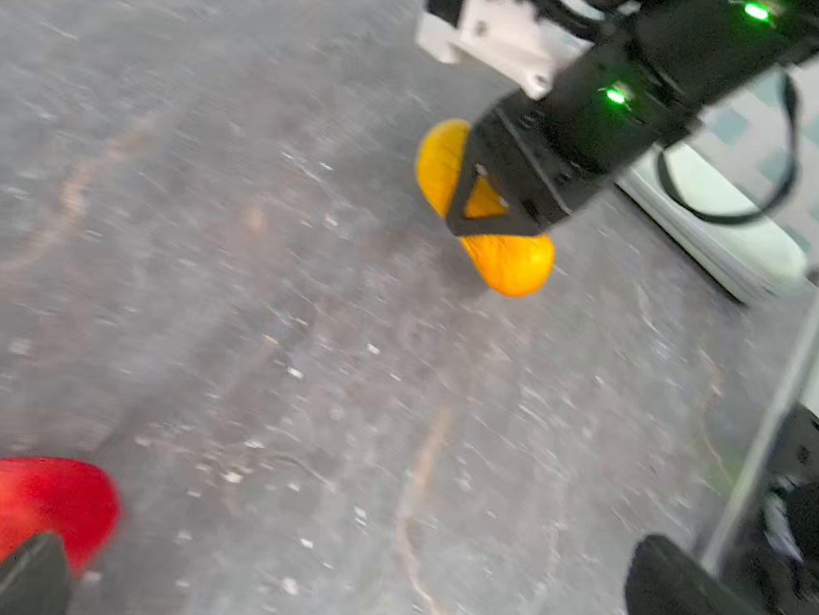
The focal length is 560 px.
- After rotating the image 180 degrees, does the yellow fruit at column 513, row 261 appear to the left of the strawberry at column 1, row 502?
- Yes
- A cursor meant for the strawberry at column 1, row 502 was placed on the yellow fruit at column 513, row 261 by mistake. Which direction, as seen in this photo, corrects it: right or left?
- Left
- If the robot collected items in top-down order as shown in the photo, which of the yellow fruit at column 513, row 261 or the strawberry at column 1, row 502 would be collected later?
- The strawberry
